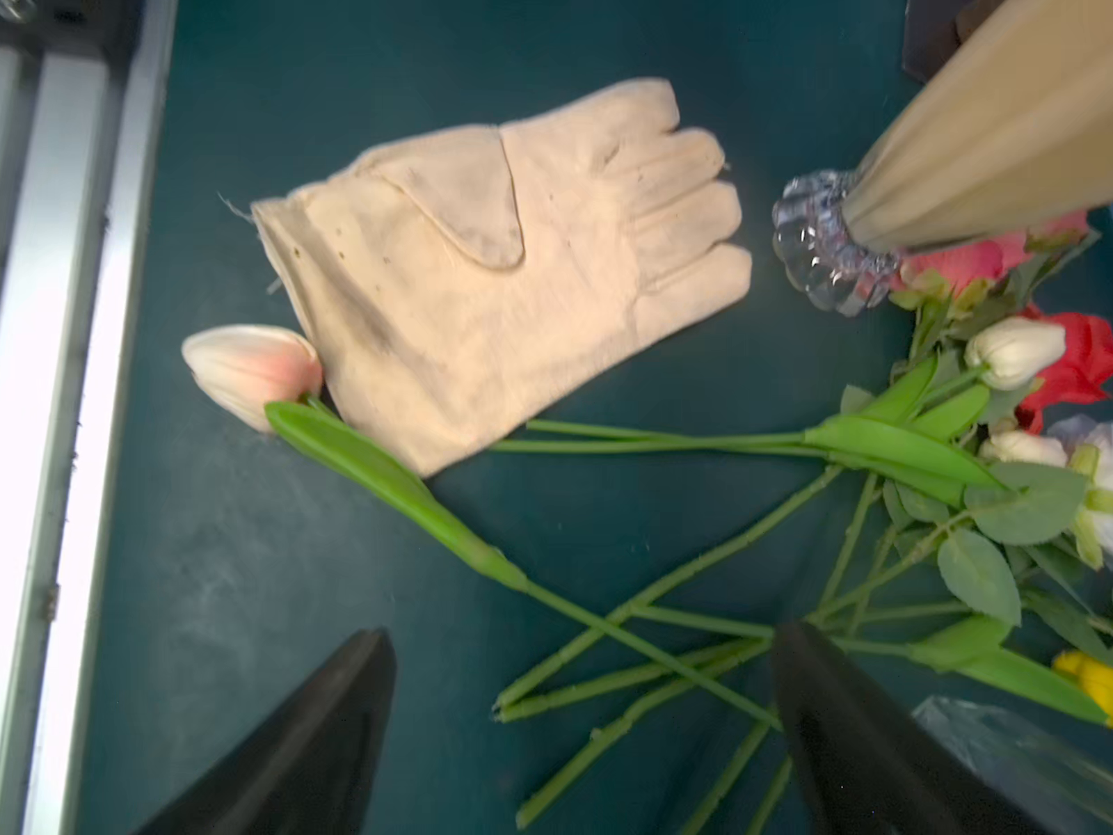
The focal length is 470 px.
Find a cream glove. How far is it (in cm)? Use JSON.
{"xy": [490, 259], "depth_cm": 23.9}
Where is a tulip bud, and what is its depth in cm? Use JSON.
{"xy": [253, 363], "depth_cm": 18.4}
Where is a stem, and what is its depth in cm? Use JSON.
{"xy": [726, 549], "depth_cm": 25.1}
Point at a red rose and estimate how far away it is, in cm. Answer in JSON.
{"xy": [1074, 378], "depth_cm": 28.4}
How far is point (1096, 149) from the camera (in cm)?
17.0
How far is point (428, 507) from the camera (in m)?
0.188
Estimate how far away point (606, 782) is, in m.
0.209
